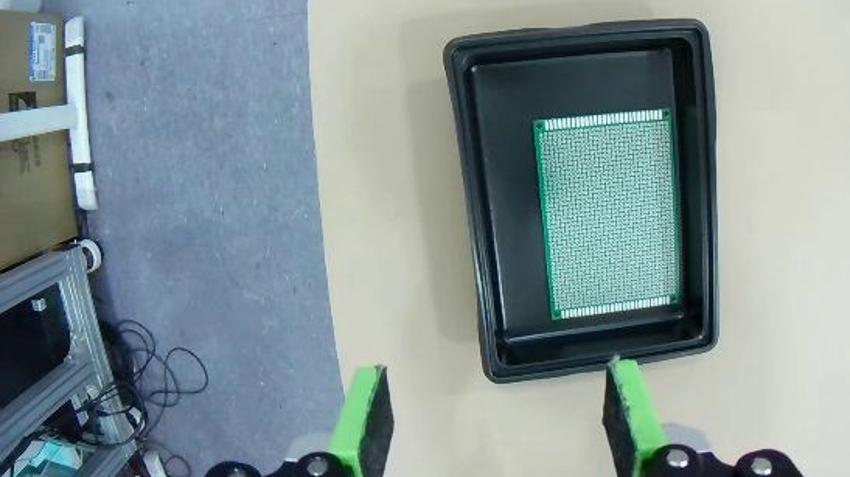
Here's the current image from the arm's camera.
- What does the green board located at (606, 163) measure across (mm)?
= 80
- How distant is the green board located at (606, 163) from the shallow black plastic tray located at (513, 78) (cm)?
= 7.1
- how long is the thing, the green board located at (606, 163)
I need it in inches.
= 4.7
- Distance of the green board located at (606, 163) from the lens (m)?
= 0.312
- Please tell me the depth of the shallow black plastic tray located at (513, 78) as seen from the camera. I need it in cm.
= 29.8
